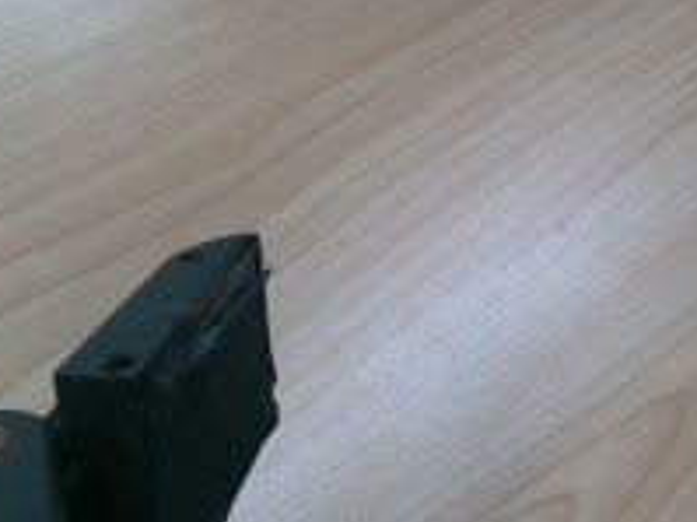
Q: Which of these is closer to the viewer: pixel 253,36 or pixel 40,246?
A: pixel 40,246
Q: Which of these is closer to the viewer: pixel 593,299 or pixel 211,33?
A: pixel 593,299
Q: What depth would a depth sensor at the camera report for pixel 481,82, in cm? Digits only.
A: 22.8
